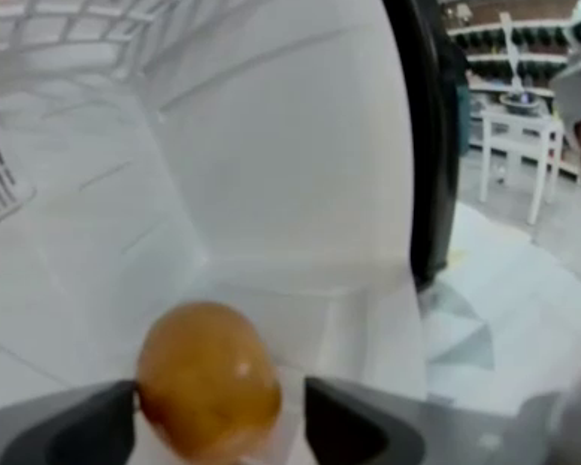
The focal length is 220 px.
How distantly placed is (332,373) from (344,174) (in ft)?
0.449

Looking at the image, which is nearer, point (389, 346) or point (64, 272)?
point (64, 272)

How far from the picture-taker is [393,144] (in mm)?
158

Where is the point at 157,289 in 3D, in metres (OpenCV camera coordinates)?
(-0.113, 0.048, 0.166)

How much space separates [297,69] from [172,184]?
0.143 meters

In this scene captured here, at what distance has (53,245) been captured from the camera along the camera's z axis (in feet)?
0.291

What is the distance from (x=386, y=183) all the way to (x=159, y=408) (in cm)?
19.0

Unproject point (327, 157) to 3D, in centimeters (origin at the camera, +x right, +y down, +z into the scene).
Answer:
(2.8, -5.4, 16.9)

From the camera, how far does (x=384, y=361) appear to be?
0.136 meters

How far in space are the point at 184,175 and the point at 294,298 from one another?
15.0 cm

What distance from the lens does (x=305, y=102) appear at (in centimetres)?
15.2

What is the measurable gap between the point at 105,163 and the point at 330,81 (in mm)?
169

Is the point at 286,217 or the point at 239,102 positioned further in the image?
the point at 286,217

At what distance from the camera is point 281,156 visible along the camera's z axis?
0.175 metres

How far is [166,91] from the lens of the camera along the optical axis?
0.521 ft

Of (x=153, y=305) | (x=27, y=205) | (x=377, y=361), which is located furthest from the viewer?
(x=153, y=305)

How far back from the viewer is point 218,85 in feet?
0.505

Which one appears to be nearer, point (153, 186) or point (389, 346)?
point (389, 346)

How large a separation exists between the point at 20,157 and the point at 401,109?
24.2 centimetres

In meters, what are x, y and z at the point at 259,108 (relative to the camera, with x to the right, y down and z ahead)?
(-0.019, -0.091, 0.159)

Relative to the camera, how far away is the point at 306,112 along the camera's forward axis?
0.156 meters

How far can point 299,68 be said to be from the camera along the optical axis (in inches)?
5.56

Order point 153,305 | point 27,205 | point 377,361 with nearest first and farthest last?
point 27,205, point 377,361, point 153,305
